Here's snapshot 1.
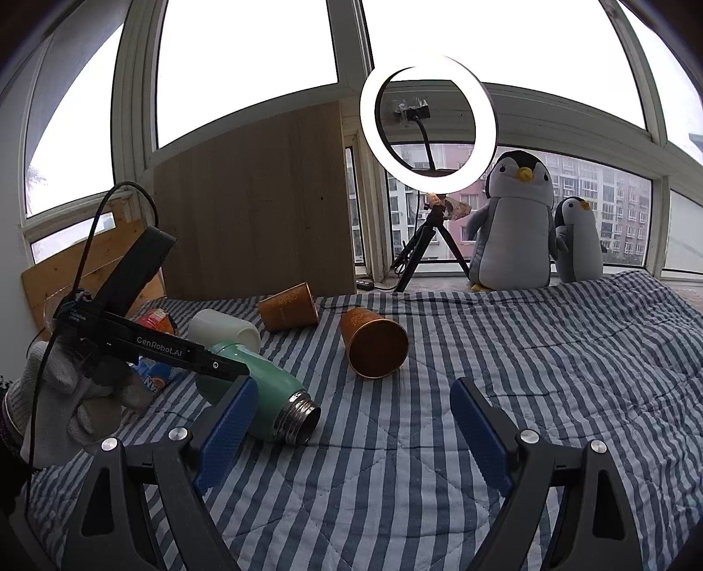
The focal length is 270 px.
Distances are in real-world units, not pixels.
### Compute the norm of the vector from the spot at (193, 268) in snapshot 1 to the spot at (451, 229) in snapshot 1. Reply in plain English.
The actual distance between the spot at (193, 268) in snapshot 1 and the spot at (451, 229) in snapshot 1 is close to 0.61 m.

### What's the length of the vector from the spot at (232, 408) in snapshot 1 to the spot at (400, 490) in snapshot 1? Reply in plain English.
The spot at (232, 408) in snapshot 1 and the spot at (400, 490) in snapshot 1 are 0.17 m apart.

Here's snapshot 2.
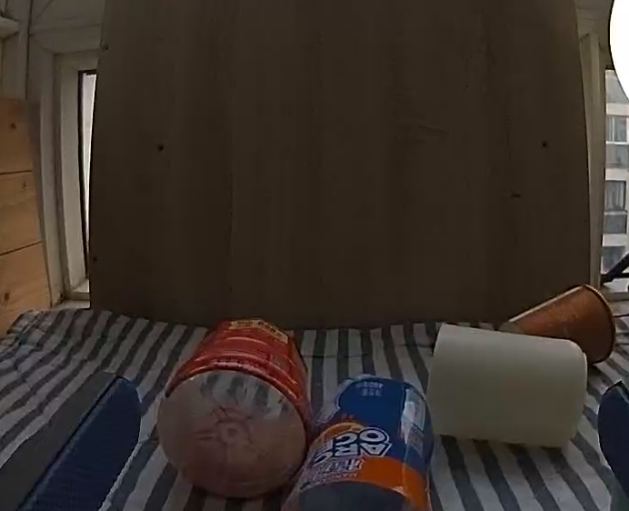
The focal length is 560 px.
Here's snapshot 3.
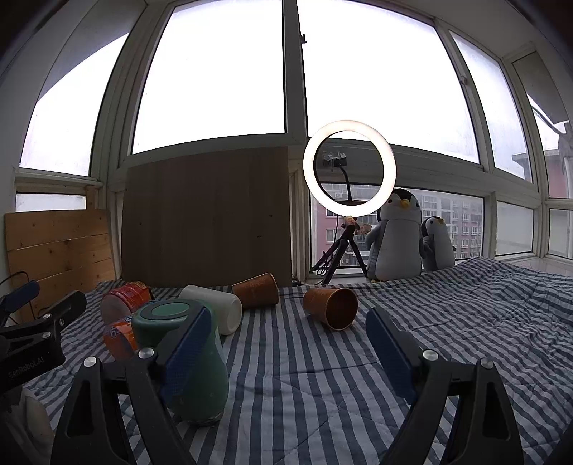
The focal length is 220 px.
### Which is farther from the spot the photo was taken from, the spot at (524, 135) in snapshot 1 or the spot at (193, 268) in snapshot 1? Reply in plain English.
Between the spot at (193, 268) in snapshot 1 and the spot at (524, 135) in snapshot 1, the one that lies farther from the camera is the spot at (193, 268) in snapshot 1.

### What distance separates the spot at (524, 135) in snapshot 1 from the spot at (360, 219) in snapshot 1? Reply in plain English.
The spot at (524, 135) in snapshot 1 and the spot at (360, 219) in snapshot 1 are 0.42 m apart.

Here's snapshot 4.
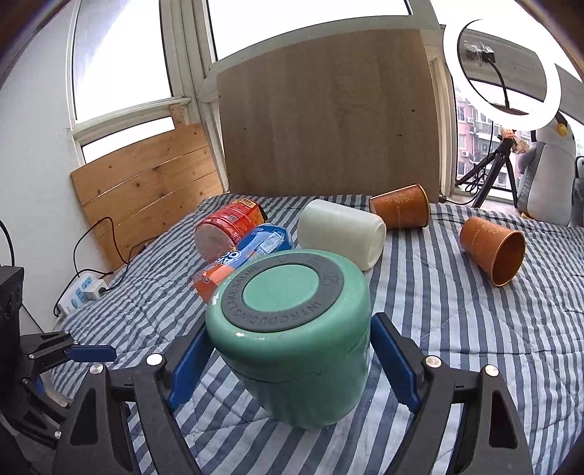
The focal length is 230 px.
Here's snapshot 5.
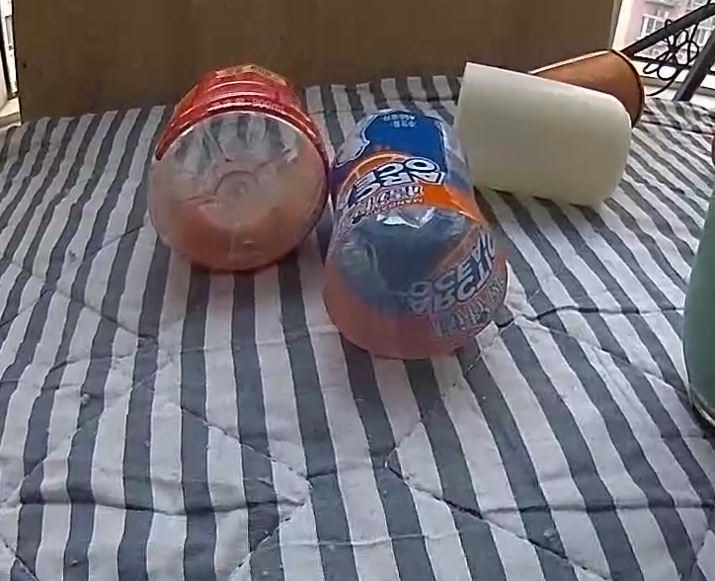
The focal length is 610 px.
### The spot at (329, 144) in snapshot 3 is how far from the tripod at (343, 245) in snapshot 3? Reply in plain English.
The real-world distance between the tripod at (343, 245) in snapshot 3 and the spot at (329, 144) in snapshot 3 is approximately 0.30 m.

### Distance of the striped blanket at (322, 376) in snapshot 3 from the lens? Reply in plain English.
Along the camera's viewing axis, the striped blanket at (322, 376) in snapshot 3 is 0.23 m out.

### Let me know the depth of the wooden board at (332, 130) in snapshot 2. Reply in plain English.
The photo places the wooden board at (332, 130) in snapshot 2 at a depth of 0.57 m.

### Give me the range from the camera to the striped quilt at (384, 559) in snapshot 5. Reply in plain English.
Along the camera's viewing axis, the striped quilt at (384, 559) in snapshot 5 is 0.16 m out.

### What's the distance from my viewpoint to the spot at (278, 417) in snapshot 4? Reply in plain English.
Along the camera's viewing axis, the spot at (278, 417) in snapshot 4 is 0.11 m out.

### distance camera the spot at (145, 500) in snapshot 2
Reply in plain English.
The range from the camera to the spot at (145, 500) in snapshot 2 is 0.28 m.

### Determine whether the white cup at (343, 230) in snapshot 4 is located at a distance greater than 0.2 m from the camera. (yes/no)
Yes

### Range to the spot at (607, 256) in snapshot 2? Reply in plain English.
Relative to the camera, the spot at (607, 256) in snapshot 2 sits at a depth of 0.67 m.

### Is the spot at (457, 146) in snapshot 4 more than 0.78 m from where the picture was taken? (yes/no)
No

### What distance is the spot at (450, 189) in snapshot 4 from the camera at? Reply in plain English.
The depth of the spot at (450, 189) in snapshot 4 is 0.44 m.

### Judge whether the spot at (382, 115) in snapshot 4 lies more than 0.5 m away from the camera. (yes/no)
No

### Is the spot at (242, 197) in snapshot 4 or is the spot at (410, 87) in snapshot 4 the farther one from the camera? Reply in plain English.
Of the spot at (242, 197) in snapshot 4 and the spot at (410, 87) in snapshot 4, the one sitting further away is the spot at (242, 197) in snapshot 4.

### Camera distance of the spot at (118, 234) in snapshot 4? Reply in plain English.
Looking through the camera, the spot at (118, 234) in snapshot 4 is about 0.43 m away.

